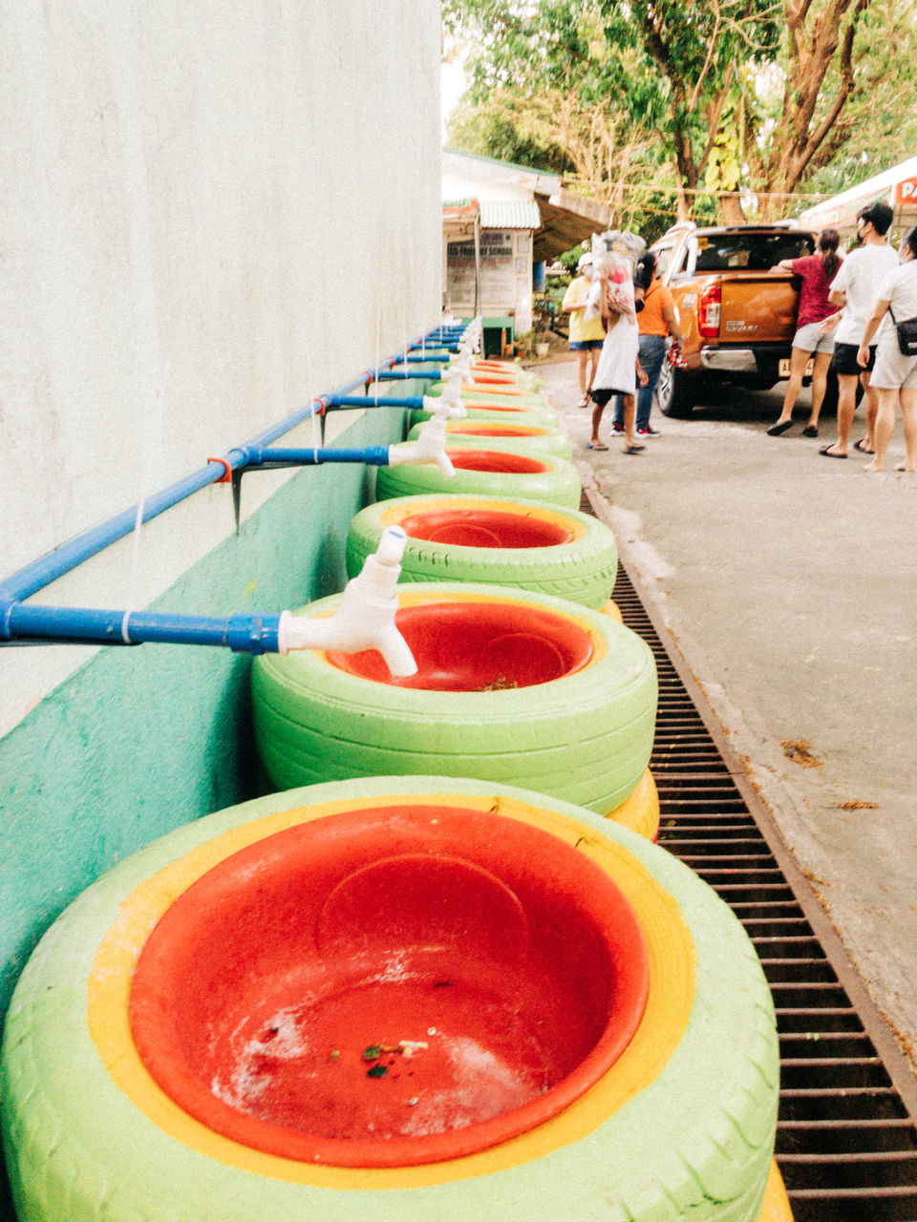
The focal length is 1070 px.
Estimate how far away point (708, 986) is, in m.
1.235
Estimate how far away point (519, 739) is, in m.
1.706
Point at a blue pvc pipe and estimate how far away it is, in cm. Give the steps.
Position in the image: (319, 456)
Opposite edges: (249, 458), (388, 454)
Span in the image = √((388 - 249)² + (458 - 454)²) = 139 px
Actual span ≈ 26.9 cm
Depth = focal length × actual span / span in the image = 1070 × 26.9 / 139 = 207.1 cm
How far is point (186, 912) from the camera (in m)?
1.325
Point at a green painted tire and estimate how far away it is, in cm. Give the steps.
Position in the image: (465, 725)
Opposite edges: (256, 714), (655, 706)
Span in the image = √((655 - 256)² + (714 - 706)²) = 399 px
Actual span ≈ 65.6 cm
Depth = focal length × actual span / span in the image = 1070 × 65.6 / 399 = 175.9 cm
